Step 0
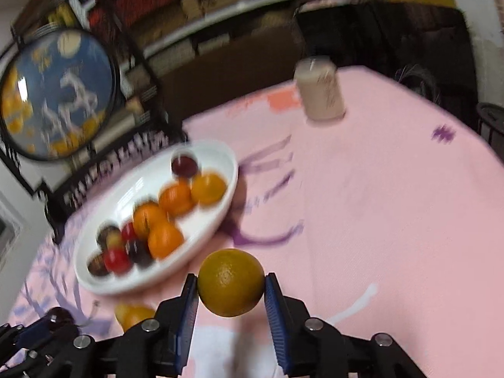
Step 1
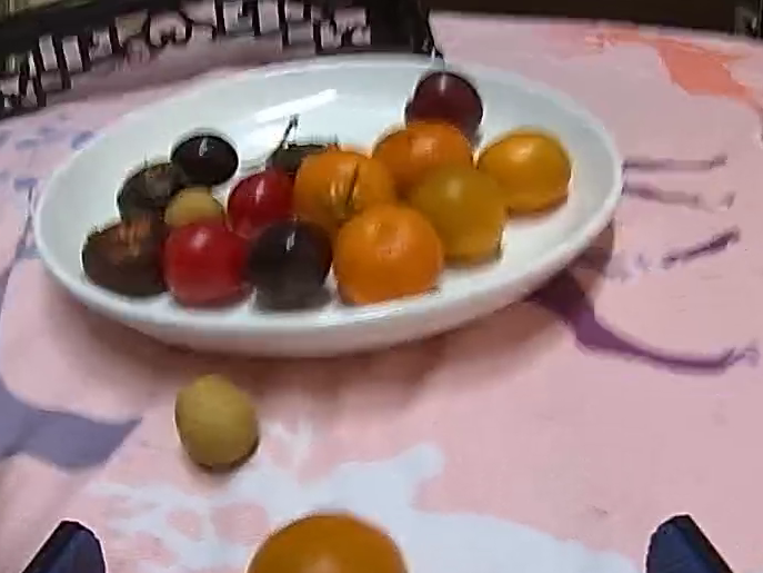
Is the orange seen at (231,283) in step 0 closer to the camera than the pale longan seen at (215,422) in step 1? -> Yes.
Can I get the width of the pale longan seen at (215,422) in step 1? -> Around 2.4 cm.
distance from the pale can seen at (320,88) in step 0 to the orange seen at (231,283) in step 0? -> Around 29.3 cm.
